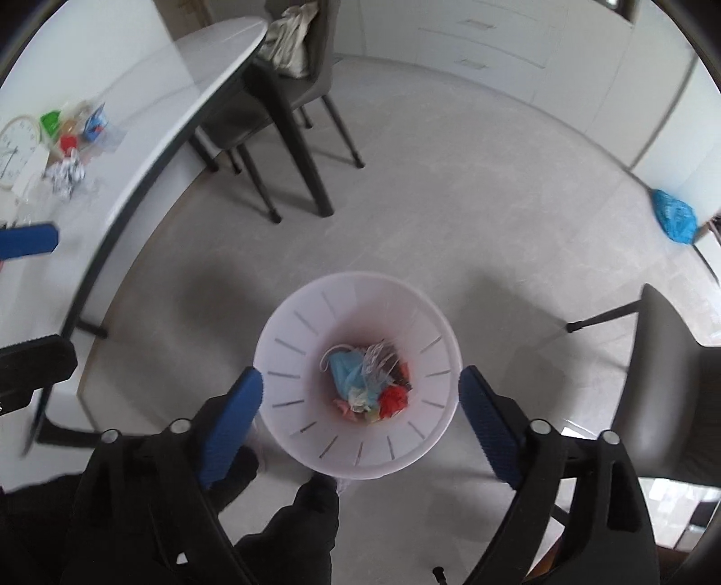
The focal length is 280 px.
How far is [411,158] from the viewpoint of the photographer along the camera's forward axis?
1089mm

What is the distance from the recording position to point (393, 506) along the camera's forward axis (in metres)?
0.679

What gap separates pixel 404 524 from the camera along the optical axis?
2.143ft

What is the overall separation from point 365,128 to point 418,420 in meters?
1.290

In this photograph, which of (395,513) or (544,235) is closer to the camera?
(395,513)

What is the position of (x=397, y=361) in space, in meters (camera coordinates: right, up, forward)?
(0.072, -0.120, 0.511)

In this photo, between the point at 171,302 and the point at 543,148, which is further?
the point at 543,148

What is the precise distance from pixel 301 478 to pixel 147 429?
0.699 m

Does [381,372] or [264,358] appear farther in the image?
[381,372]

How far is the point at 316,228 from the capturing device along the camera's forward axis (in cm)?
100.8

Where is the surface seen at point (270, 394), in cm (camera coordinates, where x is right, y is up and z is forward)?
(-11.6, -12.8, 33.8)

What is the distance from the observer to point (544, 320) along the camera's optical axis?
0.820 m

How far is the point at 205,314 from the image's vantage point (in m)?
0.940

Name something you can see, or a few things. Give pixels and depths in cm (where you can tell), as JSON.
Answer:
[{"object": "white slotted waste bin", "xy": [361, 373], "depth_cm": 48.1}, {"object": "red scrap", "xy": [394, 400], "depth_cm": 46.5}, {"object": "wall clock", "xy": [16, 150]}]

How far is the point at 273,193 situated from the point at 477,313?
0.933m

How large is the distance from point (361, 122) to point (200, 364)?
1310 mm

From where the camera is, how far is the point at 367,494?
69.9 cm

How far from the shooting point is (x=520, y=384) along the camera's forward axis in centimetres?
76.3
